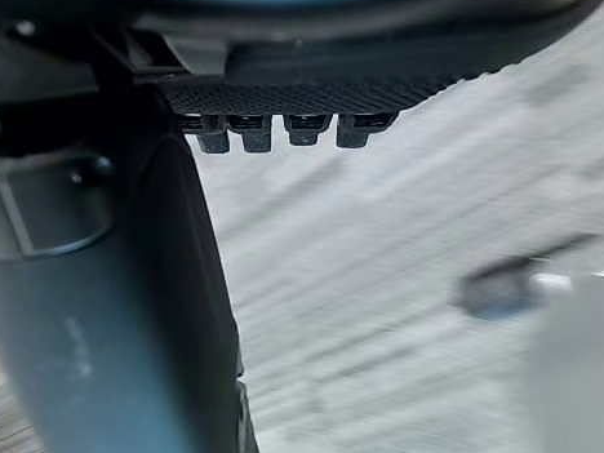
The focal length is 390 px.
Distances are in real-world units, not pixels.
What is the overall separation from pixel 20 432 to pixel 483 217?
3.765 ft

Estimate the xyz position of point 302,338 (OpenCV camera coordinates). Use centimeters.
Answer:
(0.0, 18.3, 63.2)

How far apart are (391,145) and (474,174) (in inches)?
4.83

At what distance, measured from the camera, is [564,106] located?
0.504 m

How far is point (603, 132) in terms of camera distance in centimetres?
48.6

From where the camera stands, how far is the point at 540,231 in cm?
50.9

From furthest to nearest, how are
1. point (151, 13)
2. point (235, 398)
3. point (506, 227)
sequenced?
point (506, 227), point (235, 398), point (151, 13)

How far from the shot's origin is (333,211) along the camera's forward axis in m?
0.621

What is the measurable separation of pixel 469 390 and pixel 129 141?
23.25 inches

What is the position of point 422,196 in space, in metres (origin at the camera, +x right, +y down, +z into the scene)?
(0.172, -0.043, 0.568)

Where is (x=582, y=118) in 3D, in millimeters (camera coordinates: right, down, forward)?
(346, -134, 495)

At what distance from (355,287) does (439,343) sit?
14.1 centimetres

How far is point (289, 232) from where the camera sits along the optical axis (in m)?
0.650

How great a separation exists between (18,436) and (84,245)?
1229 millimetres

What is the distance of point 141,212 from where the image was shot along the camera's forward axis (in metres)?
0.050

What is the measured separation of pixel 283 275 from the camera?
0.651 metres

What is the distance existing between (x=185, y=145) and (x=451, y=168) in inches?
21.49

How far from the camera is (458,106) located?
0.553 m

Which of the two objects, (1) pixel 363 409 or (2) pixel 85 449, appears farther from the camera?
(1) pixel 363 409

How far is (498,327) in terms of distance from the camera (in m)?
0.522

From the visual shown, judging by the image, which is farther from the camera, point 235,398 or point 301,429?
point 301,429

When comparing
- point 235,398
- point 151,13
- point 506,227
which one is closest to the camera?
point 151,13

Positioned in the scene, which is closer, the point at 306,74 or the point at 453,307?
the point at 306,74
